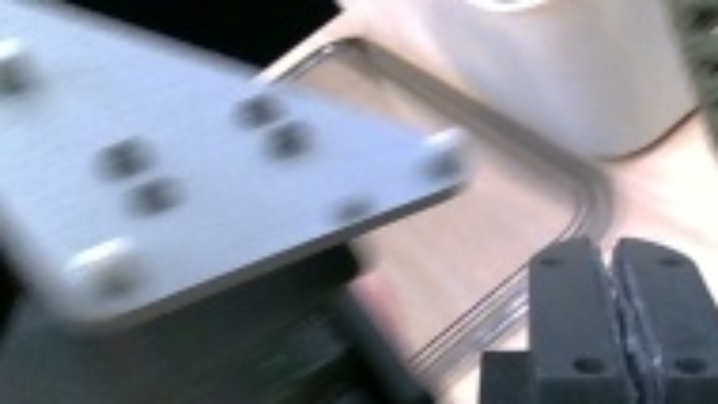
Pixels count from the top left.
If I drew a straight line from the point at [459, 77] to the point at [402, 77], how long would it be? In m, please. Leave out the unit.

0.070

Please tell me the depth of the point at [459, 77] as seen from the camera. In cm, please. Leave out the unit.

37.7

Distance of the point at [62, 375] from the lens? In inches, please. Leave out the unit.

6.1

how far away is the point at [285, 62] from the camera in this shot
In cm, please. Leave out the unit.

55.2

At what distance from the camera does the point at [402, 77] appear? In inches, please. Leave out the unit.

17.4

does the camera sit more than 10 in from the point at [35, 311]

Nope.

